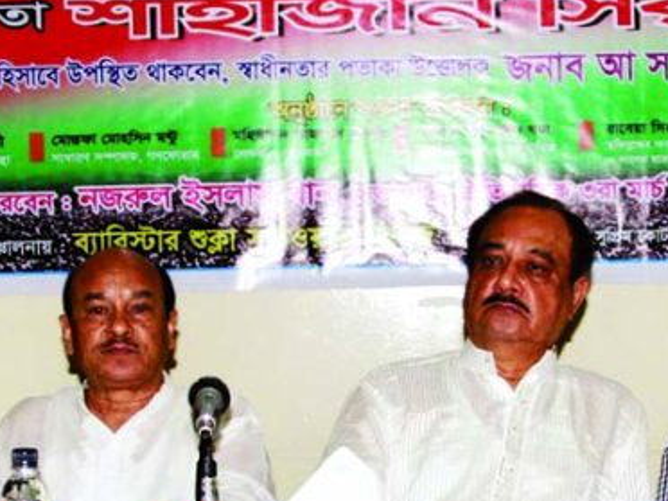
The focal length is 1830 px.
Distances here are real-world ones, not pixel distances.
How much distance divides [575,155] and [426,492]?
1161mm

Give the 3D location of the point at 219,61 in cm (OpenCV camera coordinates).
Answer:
(-31, -52, 501)

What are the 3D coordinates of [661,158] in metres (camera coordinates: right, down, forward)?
(0.89, -0.25, 4.96)

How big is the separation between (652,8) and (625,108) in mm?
284

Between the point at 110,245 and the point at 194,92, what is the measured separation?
18.7 inches

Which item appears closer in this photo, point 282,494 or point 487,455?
point 487,455

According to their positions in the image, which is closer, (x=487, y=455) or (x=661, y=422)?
(x=487, y=455)

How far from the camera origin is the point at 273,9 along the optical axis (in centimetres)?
501

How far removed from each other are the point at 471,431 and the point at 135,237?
3.93ft

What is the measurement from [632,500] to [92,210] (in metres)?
1.70

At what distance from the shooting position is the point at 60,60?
5032 mm

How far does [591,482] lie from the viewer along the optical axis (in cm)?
427

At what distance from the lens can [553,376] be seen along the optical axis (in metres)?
4.40

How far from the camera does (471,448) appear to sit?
429 cm

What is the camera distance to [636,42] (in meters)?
4.96

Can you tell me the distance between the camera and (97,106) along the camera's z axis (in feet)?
16.5

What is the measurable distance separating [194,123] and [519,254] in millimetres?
1091

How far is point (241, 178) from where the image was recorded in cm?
499

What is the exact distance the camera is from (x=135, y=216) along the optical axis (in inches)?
197

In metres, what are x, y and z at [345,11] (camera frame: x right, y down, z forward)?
(0.03, -0.65, 5.01)
